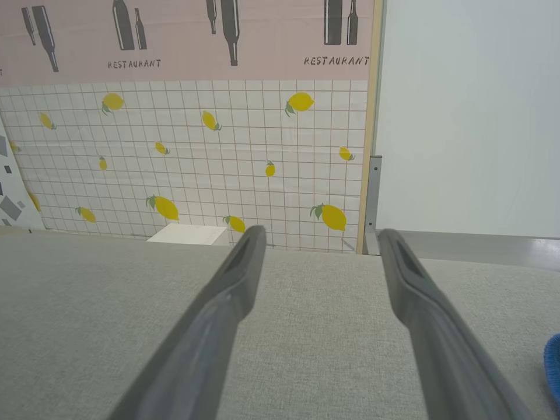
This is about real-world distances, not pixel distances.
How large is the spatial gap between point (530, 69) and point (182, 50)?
1.02m

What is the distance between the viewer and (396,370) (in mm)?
242

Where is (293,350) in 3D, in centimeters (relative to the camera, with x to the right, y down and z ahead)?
(1.3, 13.2, 27.2)

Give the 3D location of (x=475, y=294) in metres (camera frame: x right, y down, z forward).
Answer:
(0.239, 0.104, 0.328)

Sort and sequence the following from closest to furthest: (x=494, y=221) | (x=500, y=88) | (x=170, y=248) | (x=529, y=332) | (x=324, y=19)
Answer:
(x=529, y=332)
(x=170, y=248)
(x=324, y=19)
(x=500, y=88)
(x=494, y=221)

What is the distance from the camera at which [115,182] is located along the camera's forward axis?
107.1 centimetres

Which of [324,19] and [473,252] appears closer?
[324,19]

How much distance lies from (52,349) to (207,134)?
0.73 m

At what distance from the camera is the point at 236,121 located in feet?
2.89

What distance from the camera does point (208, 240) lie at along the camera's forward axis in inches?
37.94

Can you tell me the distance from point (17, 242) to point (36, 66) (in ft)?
2.40

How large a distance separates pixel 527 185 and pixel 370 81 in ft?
2.18

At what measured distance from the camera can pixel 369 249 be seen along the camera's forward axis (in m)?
0.95

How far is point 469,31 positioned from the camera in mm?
765

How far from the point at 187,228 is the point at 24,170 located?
2.191 ft

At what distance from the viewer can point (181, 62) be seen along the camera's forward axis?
85.2 centimetres

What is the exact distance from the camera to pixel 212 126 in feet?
2.97

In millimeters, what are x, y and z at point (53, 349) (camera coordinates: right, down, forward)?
(-215, 134, 292)

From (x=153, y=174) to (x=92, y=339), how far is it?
797 millimetres

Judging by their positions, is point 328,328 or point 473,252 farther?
point 473,252

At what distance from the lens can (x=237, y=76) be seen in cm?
82.9

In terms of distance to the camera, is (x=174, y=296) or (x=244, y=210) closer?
(x=174, y=296)

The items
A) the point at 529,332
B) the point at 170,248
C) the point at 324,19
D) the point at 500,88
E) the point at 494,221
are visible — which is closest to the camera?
the point at 529,332
